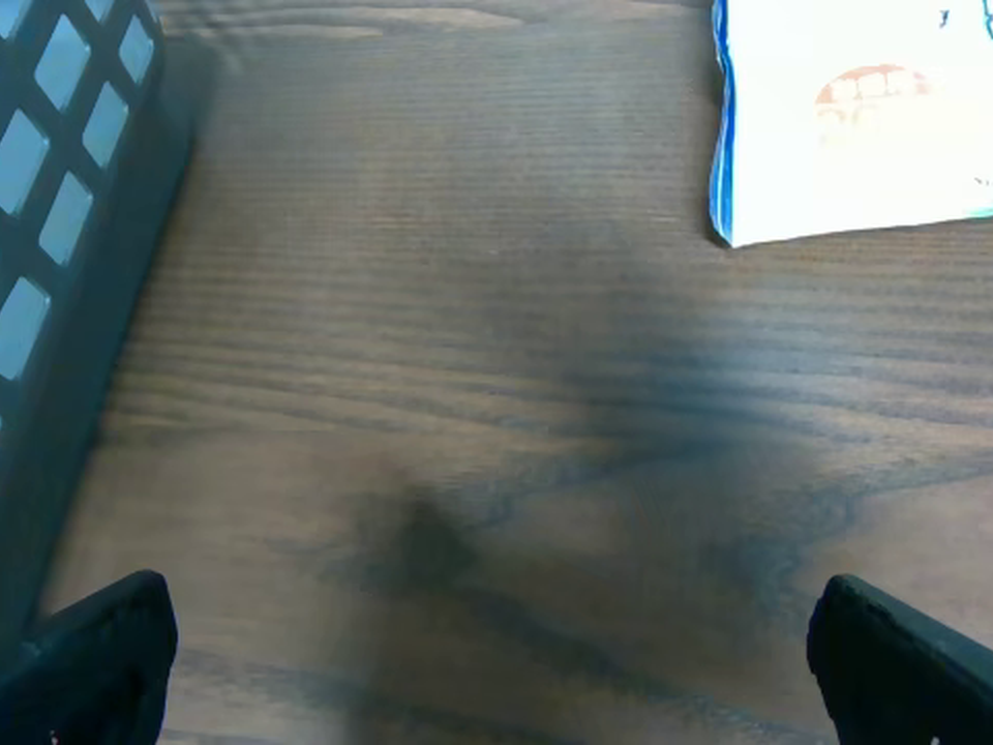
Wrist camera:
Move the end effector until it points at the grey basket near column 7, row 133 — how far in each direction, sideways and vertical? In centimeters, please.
left 11.7 and up 5.3
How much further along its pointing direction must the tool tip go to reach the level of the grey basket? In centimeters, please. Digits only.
10.1
